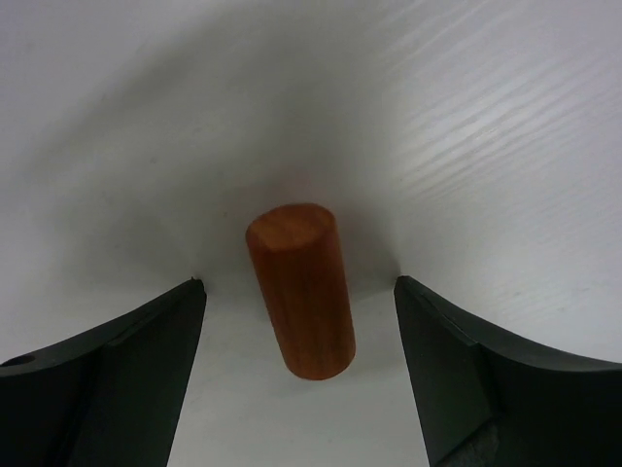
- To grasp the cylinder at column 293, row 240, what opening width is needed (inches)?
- 1.2 in wide.
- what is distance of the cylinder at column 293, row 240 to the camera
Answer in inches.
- 4.8 in or so.
